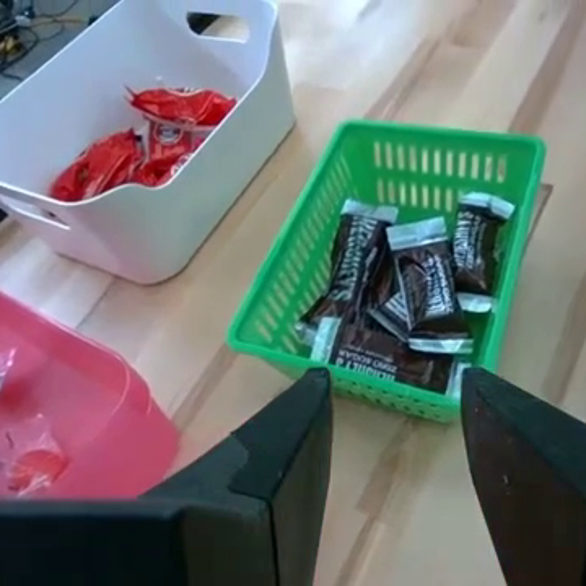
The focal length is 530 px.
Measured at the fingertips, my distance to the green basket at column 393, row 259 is 6.8 inches.
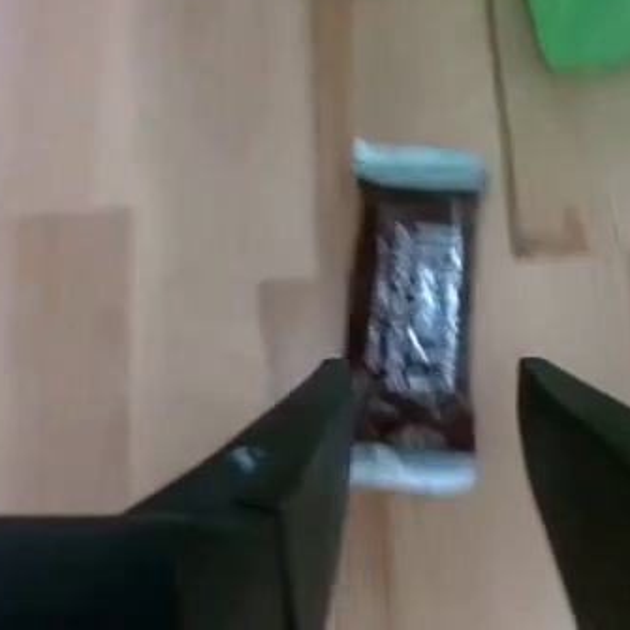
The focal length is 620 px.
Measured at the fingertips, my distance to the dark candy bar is 0.9 inches.
